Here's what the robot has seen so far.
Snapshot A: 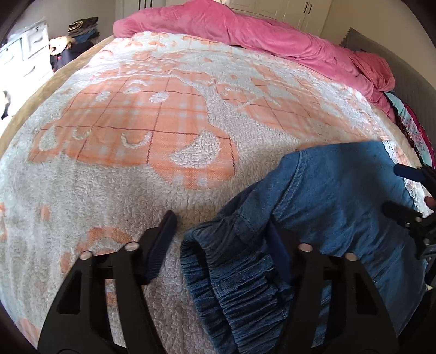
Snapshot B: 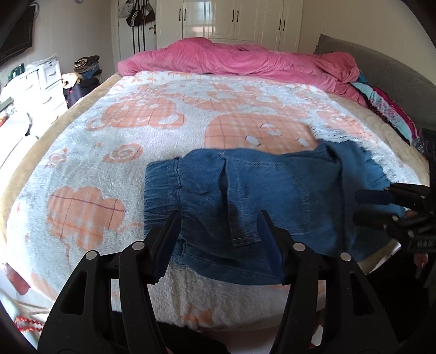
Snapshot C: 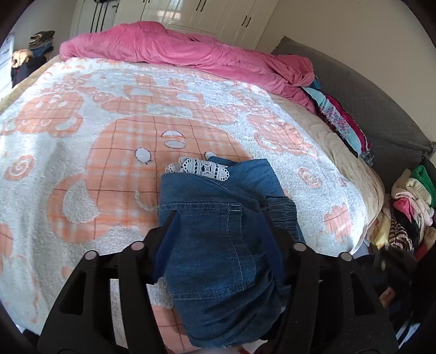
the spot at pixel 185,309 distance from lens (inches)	4.2
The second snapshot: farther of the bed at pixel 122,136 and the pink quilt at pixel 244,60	pink quilt
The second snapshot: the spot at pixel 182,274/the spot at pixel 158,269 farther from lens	spot at pixel 182,274
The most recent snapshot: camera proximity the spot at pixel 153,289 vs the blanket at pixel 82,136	spot at pixel 153,289
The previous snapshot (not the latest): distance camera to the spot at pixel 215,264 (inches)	4.8
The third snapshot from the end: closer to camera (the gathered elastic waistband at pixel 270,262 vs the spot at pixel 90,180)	gathered elastic waistband at pixel 270,262
